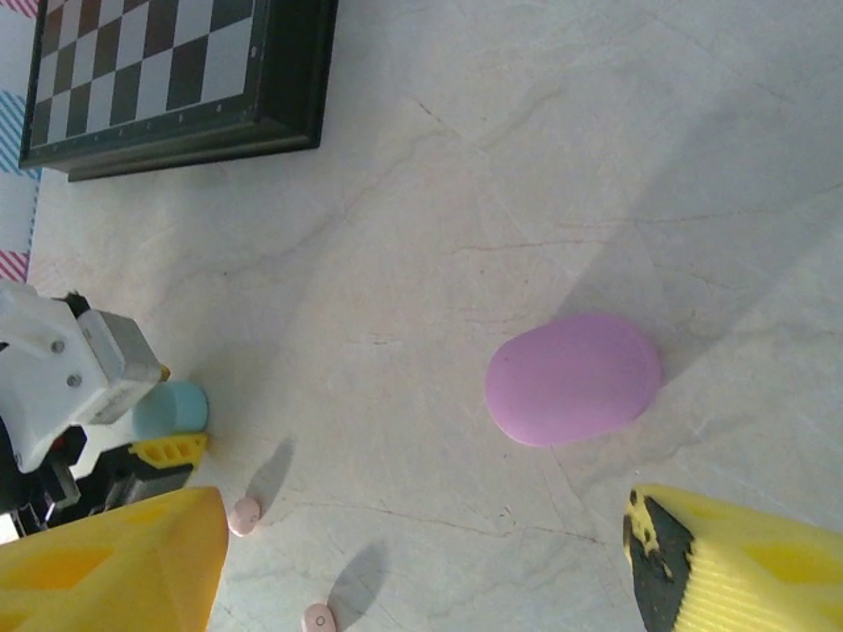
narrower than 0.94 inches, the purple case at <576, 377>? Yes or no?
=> no
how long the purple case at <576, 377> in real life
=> 2.4 inches
